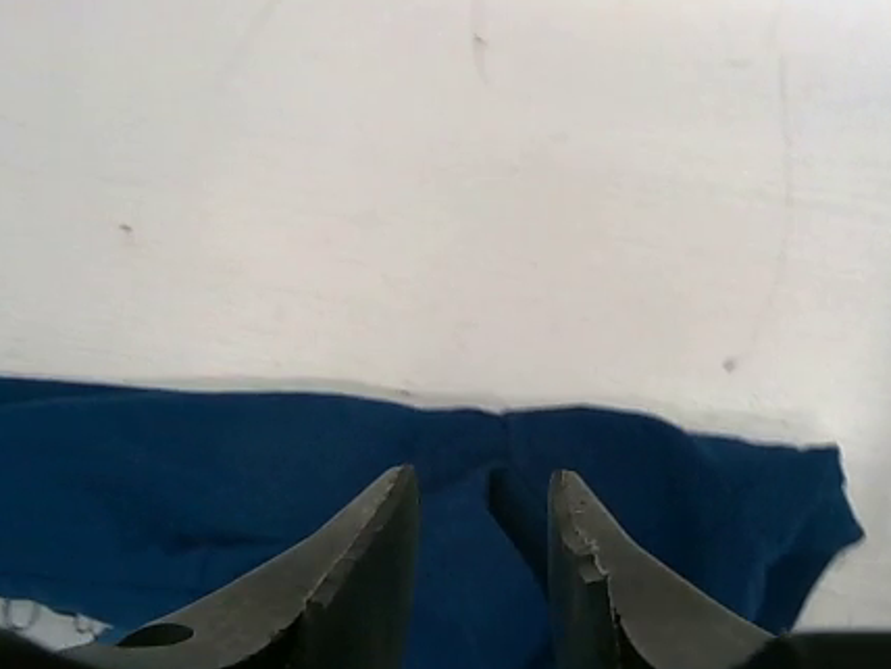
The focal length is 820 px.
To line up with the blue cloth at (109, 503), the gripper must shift left.
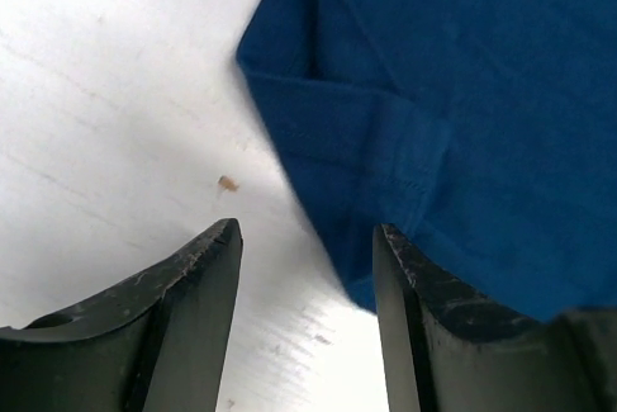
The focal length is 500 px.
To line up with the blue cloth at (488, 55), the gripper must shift right.
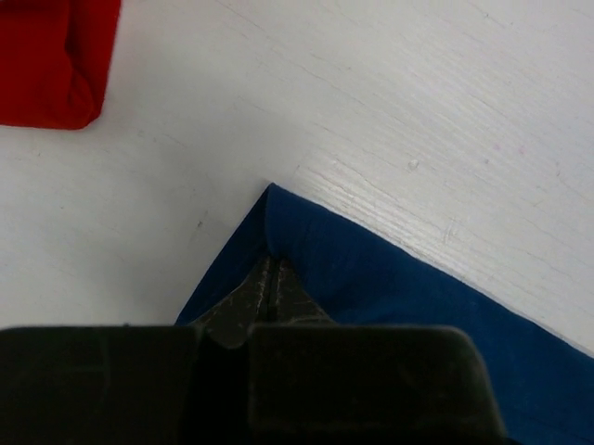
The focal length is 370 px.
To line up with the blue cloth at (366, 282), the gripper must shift right.
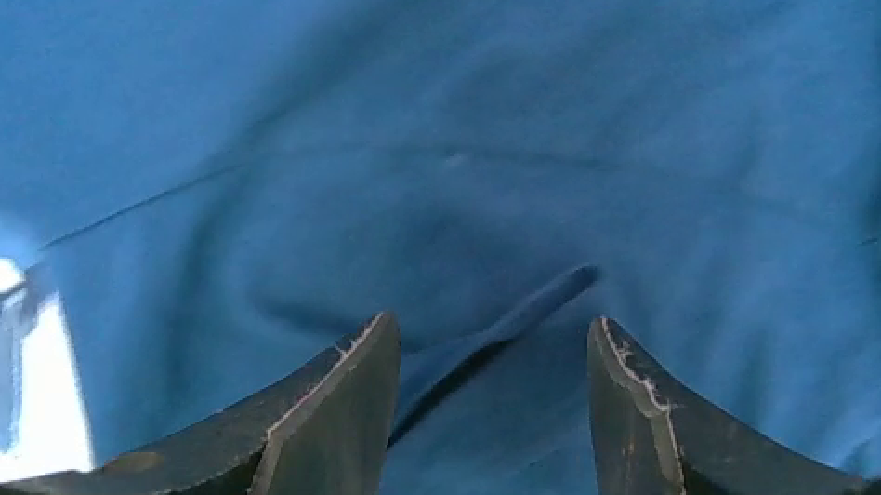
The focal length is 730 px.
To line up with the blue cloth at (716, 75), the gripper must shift right.
